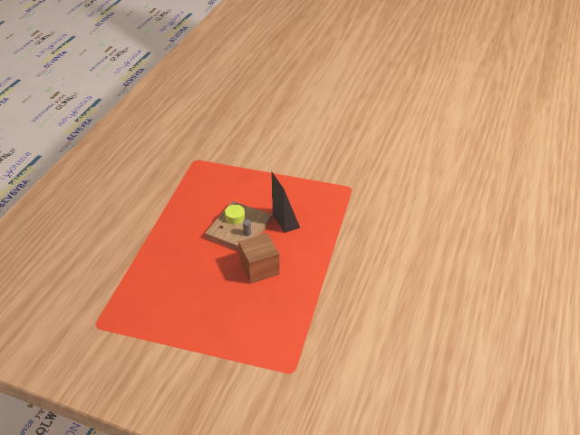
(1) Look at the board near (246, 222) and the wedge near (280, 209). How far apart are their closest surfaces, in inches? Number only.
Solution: 0.2
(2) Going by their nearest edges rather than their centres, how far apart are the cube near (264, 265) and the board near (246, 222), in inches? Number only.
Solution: 0.4
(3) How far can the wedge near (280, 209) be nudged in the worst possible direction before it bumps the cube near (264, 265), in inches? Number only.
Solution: 1.8
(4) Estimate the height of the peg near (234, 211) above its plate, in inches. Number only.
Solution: 0.5
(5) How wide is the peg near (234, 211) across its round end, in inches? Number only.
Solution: 1.1
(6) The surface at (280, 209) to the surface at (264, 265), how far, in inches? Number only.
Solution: 4.0
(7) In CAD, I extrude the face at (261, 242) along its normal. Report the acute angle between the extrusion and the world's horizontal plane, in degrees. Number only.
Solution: 90
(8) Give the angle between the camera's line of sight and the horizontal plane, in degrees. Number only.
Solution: 44
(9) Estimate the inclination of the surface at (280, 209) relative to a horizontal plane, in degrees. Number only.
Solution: 90
